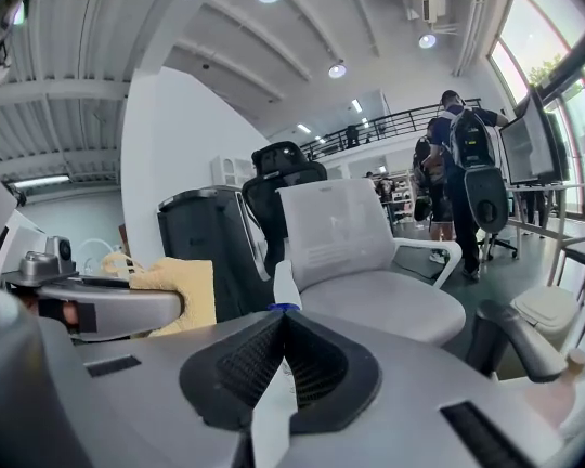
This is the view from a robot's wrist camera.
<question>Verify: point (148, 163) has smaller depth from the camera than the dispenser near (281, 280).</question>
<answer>no</answer>
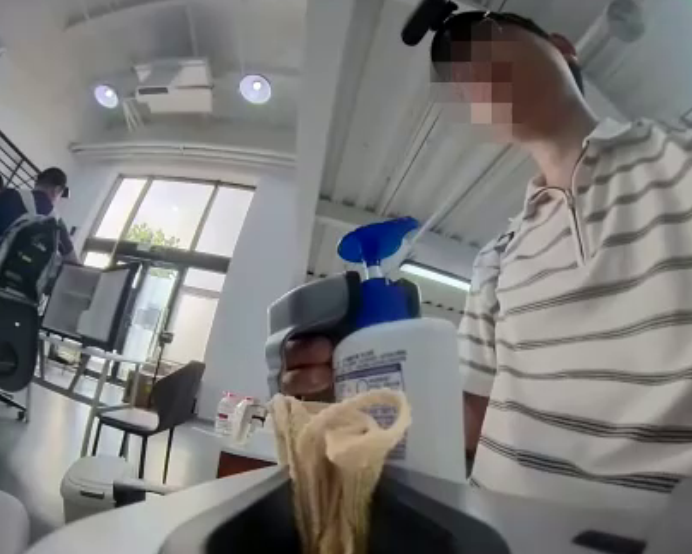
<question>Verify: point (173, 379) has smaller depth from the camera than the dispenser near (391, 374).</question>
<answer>no</answer>
